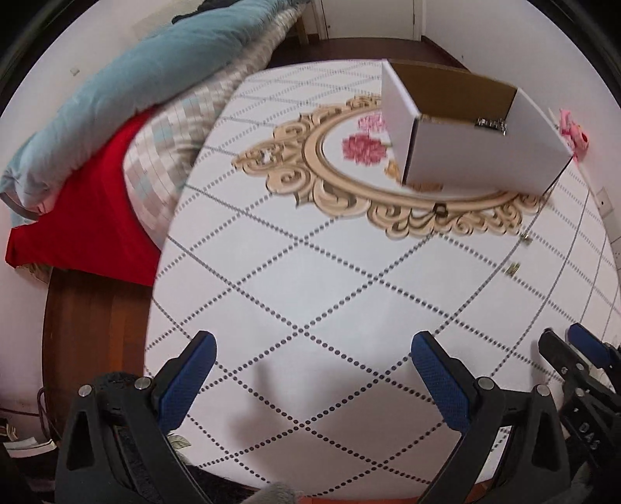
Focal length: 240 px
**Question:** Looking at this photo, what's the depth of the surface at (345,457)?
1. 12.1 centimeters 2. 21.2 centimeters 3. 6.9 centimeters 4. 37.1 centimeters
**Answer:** 1

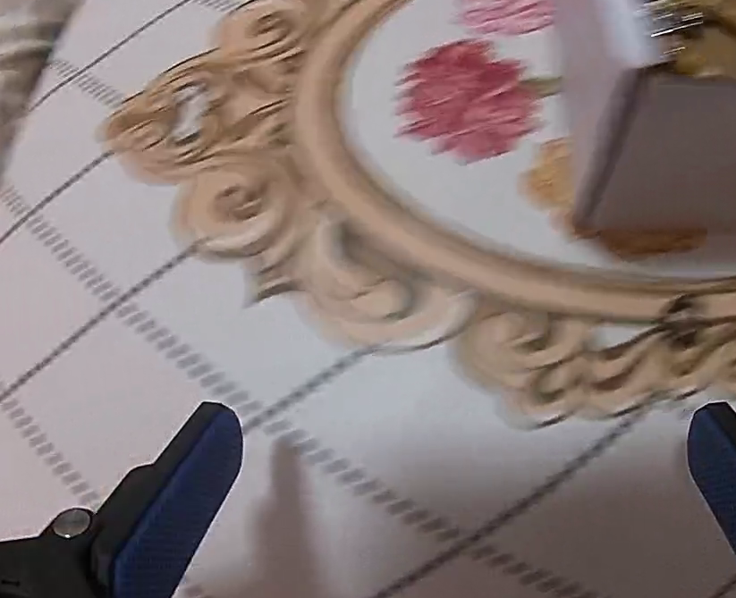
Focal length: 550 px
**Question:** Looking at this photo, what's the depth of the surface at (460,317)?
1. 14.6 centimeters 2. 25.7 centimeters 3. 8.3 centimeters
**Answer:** 1

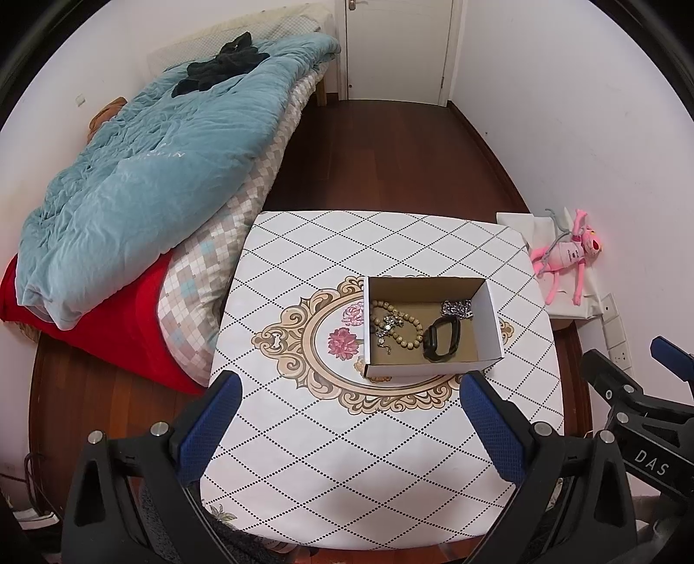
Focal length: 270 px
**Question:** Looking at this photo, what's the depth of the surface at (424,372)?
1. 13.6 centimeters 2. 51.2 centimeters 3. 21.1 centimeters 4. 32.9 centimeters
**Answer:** 4

